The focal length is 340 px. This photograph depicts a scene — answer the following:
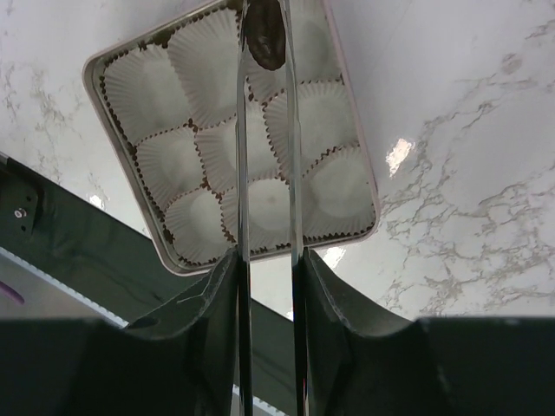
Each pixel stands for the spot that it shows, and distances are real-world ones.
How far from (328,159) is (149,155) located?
0.148 m

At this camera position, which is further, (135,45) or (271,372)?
(271,372)

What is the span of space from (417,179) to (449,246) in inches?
2.53

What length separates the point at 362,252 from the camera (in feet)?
0.988

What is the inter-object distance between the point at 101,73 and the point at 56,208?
180 millimetres

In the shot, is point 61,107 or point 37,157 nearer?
point 61,107

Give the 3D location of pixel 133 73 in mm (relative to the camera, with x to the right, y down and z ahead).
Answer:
(-116, -111, 276)

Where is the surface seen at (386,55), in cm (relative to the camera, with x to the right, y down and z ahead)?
(8.1, -11.2, 24.6)

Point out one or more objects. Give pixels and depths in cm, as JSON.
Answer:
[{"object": "dark brown chocolate", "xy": [264, 36], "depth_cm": 15.7}, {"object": "tray", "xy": [368, 186], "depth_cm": 24.5}]

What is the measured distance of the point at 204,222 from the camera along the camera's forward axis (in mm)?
290

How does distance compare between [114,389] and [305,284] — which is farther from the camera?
[305,284]

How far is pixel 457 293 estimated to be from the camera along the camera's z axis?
0.962 feet

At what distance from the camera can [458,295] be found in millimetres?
294

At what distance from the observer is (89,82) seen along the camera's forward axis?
9.90 inches

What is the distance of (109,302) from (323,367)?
0.381 metres

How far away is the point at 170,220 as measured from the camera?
295 millimetres

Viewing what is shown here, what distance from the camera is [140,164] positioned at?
0.280 meters

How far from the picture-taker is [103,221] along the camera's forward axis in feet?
1.166
